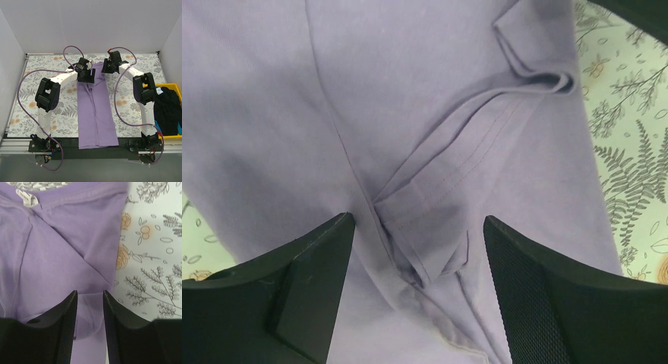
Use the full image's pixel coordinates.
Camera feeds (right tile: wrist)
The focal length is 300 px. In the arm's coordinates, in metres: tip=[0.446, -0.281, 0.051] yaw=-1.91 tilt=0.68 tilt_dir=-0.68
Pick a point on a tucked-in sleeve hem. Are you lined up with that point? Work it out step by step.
Tucked-in sleeve hem: at (486, 144)
Where the gripper would land if it went straight down: (409, 211)
Offset right in the image ≈ 0.046 m
Offset up in the image ≈ 0.036 m
Image right, in the arm's axes = (cos(yaw), sin(yaw)) = (cos(-1.91), sin(-1.91)) = (-0.333, -0.943)
Image up, in the arm's axes = (-sin(yaw), cos(yaw)) = (0.943, -0.333)
Move = offset right * image right + offset up * image up = 0.046 * (-0.333, -0.943) + 0.036 * (0.943, -0.333) = (0.019, -0.055) m
New position = tip + move = (0.446, -0.281) + (0.019, -0.055) = (0.465, -0.336) m
Distance to move = sqrt(0.019^2 + (-0.055)^2) = 0.058 m
Lined up (within 0.02 m)? 0.058 >= 0.02, so no
